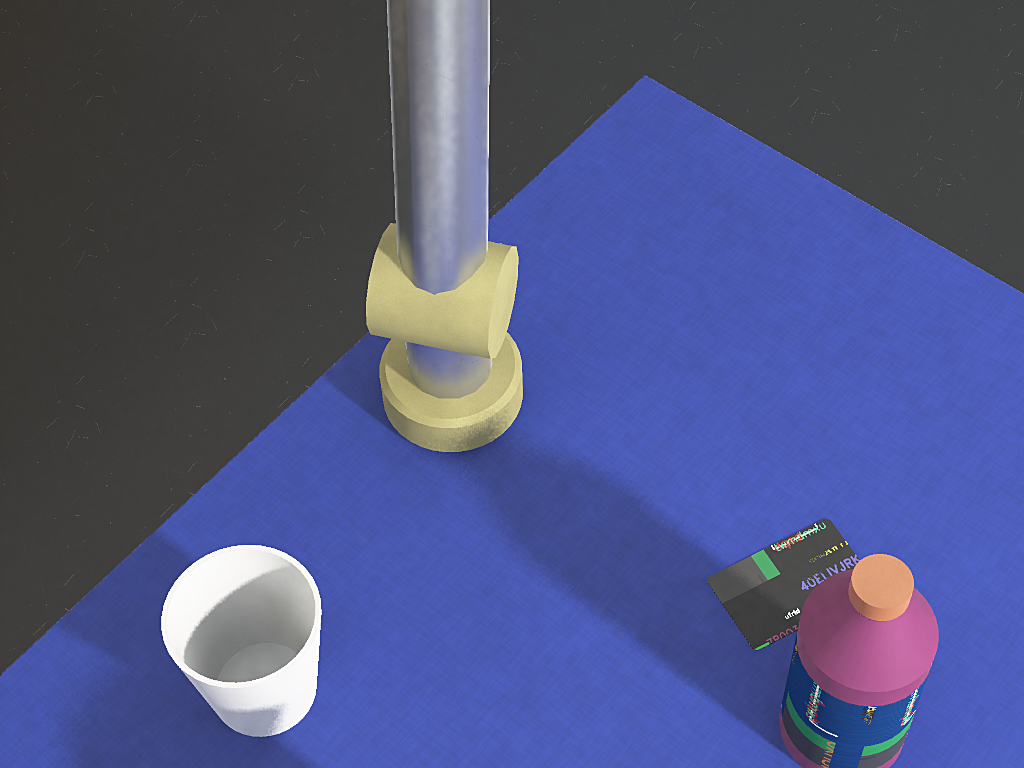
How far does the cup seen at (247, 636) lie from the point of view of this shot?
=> about 107.7cm
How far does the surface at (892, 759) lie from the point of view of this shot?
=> about 102.7cm
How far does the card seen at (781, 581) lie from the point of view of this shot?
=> about 110.1cm
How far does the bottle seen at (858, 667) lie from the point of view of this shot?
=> about 93.1cm
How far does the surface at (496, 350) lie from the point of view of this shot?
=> about 109.5cm
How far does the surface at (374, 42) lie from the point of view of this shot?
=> about 251.8cm
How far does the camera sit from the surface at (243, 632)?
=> about 107.3cm
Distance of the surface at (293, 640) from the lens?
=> about 107.3cm
